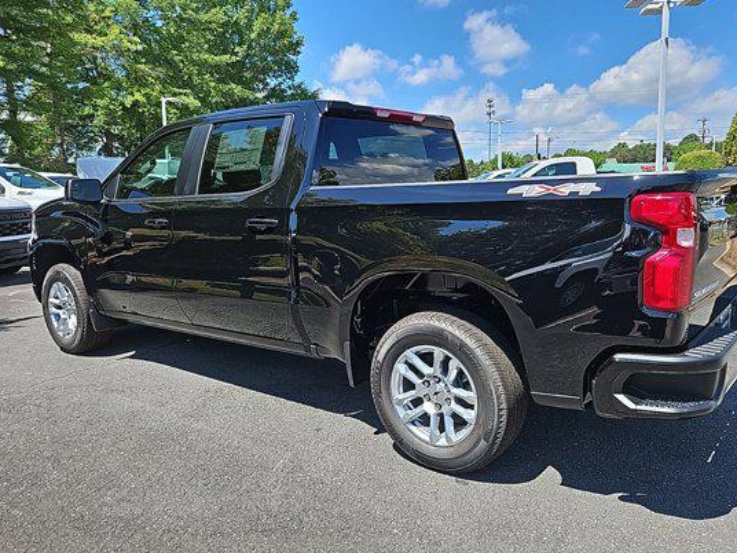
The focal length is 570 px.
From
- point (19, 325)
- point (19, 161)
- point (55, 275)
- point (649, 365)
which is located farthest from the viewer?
point (19, 161)

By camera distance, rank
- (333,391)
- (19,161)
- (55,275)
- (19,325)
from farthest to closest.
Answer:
(19,161) > (19,325) > (55,275) > (333,391)

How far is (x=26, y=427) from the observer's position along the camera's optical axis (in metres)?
3.67

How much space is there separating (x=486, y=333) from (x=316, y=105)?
171cm

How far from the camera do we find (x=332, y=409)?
3862 millimetres

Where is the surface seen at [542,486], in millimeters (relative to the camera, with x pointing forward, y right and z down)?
(2831, 870, 1048)

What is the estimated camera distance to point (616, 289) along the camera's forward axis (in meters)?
2.30

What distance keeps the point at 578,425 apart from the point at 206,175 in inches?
115

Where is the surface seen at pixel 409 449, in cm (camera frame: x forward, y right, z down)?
(304, 22, 92)

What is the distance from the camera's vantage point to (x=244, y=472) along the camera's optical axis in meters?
3.04

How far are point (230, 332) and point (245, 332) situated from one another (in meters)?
0.17

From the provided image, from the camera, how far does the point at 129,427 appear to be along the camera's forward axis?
11.9ft

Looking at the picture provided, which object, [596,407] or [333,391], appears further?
[333,391]

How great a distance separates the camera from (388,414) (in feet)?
10.2

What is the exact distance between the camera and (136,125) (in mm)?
23947

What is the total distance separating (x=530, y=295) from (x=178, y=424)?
239 cm

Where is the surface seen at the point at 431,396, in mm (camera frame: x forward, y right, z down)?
(2967, 327, 626)

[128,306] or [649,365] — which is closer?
[649,365]

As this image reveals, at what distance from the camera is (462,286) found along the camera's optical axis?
2986 millimetres

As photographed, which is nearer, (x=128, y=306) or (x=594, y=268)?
(x=594, y=268)

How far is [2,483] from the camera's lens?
300cm

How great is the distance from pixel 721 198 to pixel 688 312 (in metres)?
0.70

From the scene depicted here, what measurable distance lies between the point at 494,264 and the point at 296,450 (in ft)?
5.23
